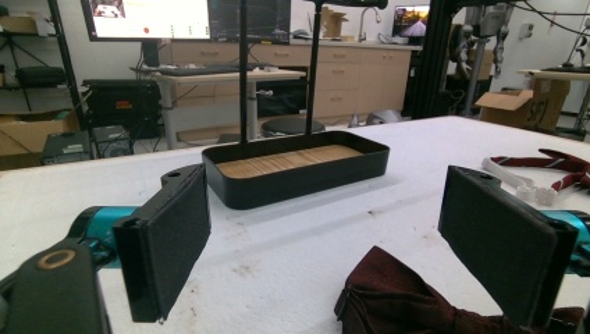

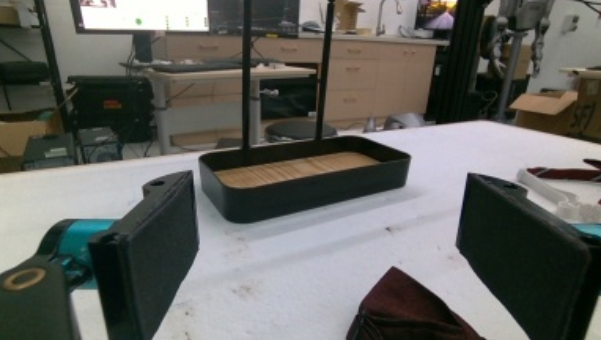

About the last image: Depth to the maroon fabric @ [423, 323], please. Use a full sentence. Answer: In camera coordinates, the maroon fabric @ [423, 323] has a depth of 14.9 centimetres.
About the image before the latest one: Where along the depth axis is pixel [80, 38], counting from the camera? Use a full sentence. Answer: The camera is separated from pixel [80, 38] by 243.2 centimetres.
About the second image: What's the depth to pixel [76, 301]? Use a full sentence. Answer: The distance from the camera to pixel [76, 301] comes out to 18.6 centimetres.
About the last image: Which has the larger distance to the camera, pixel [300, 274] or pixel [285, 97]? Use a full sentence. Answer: Out of pixel [300, 274] and pixel [285, 97], the one further from the camera is pixel [285, 97].
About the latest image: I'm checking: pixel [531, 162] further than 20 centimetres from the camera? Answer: yes
